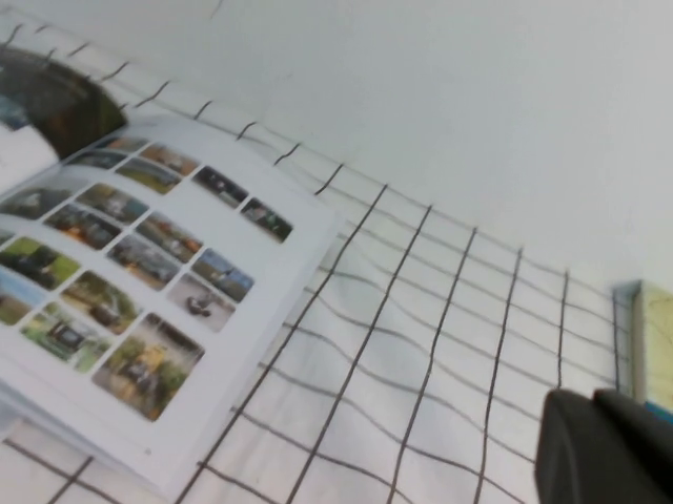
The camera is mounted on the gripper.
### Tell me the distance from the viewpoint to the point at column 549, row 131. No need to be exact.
Looks like 55 centimeters.

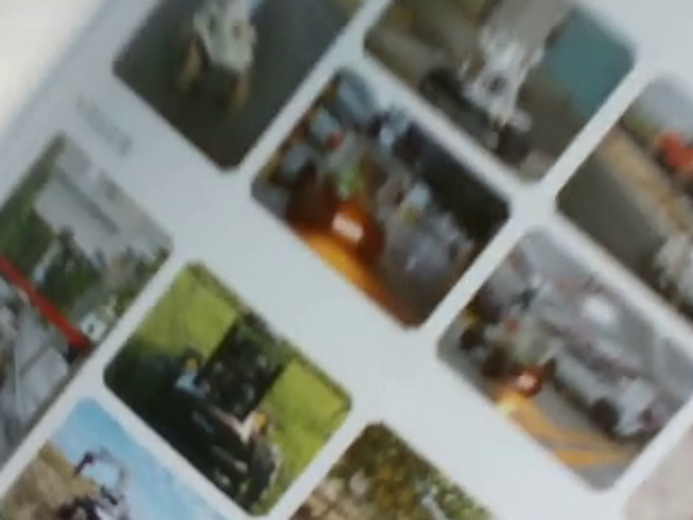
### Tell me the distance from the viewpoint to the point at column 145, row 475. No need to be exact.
Looks like 24 centimeters.

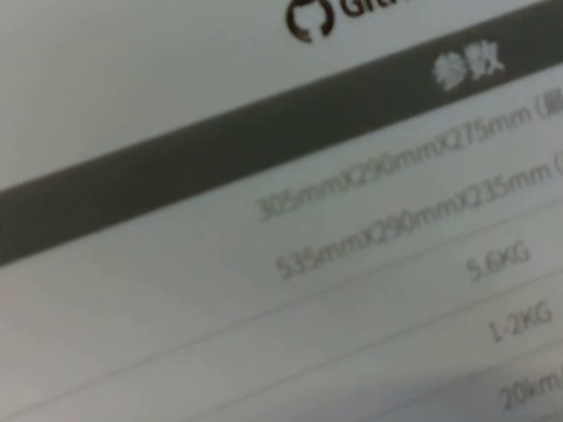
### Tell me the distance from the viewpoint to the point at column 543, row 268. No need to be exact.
Looks like 12 centimeters.

